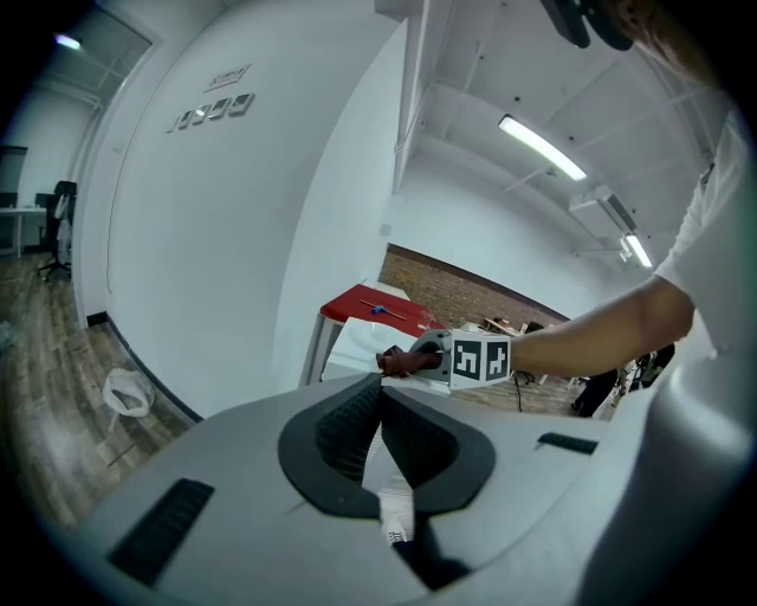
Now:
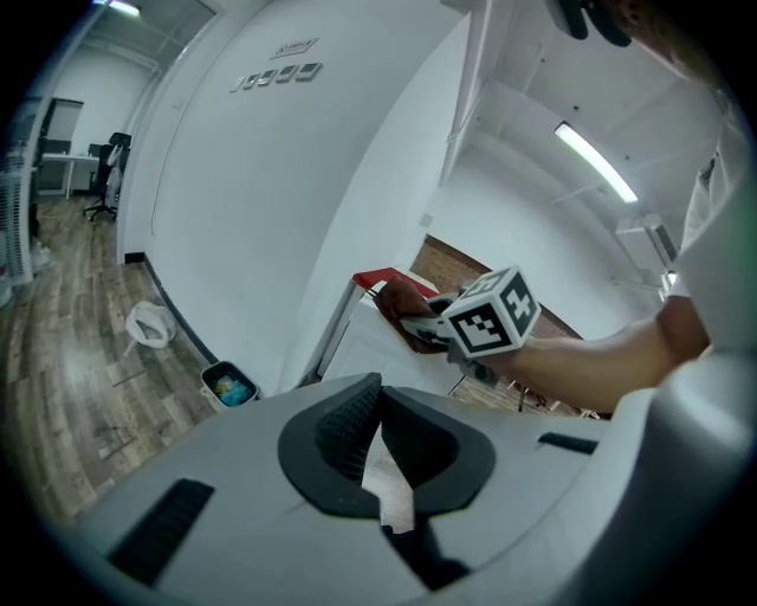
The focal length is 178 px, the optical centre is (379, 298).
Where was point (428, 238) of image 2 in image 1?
[390, 246]
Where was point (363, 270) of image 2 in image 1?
[330, 299]
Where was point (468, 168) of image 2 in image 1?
[419, 172]
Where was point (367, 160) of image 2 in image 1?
[311, 198]
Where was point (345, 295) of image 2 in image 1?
[316, 329]
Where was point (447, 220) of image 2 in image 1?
[406, 226]
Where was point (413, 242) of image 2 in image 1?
[376, 253]
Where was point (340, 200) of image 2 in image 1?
[289, 248]
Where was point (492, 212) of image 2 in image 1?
[448, 211]
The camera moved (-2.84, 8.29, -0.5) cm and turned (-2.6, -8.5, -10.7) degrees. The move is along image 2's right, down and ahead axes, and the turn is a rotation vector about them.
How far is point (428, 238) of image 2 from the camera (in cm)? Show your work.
Same point in image 1: (390, 246)
Lens distortion: small
Corrected for the turn = (390, 246) rotated by (2.6, 8.5, 10.7) degrees = (428, 241)
Disparity in y = 241 − 238 = 3 px, too small to triangulate
Depth ≈ 270.7 cm
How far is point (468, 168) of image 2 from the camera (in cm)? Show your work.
Same point in image 1: (419, 172)
Lens distortion: too large to triangulate
Depth ≈ 222.4 cm
